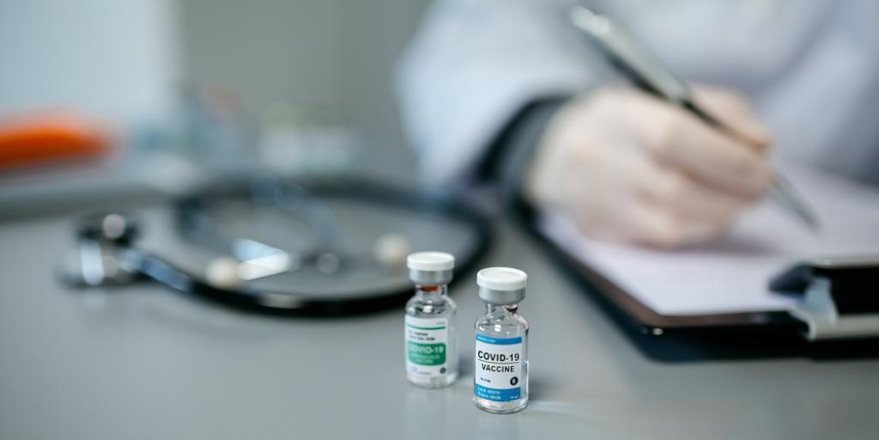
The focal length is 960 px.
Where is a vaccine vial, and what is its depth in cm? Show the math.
Pixel: (501, 343)
Opposite edges: (501, 267), (501, 412)
Size in the image = 412 - 267 = 145 px
Physical size: about 4.0 cm
Depth = focal length * physical size / size in the image = 960 * 4.0 / 145 = 26.5 cm
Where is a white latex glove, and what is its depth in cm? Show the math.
Pixel: (651, 167)
Opposite edges: (529, 170), (768, 167)
Size in the image = sqrt((768 - 529)^2 + (170 - 167)^2) = 239 px
Physical size: about 9.8 cm
Depth = focal length * physical size / size in the image = 960 * 9.8 / 239 = 39.4 cm
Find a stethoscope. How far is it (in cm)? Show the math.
Pixel: (266, 259)
Opposite edges: (59, 272), (487, 237)
Size in the image = sqrt((487 - 59)^2 + (272 - 237)^2) = 429 px
Physical size: about 17.2 cm
Depth = focal length * physical size / size in the image = 960 * 17.2 / 429 = 38.5 cm
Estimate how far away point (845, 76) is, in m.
0.51
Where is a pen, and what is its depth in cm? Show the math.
Pixel: (673, 94)
Opposite edges: (575, 6), (817, 221)
Size in the image = sqrt((817 - 575)^2 + (221 - 6)^2) = 324 px
Physical size: about 11.8 cm
Depth = focal length * physical size / size in the image = 960 * 11.8 / 324 = 35.0 cm
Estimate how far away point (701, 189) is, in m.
0.38
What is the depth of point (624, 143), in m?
0.40
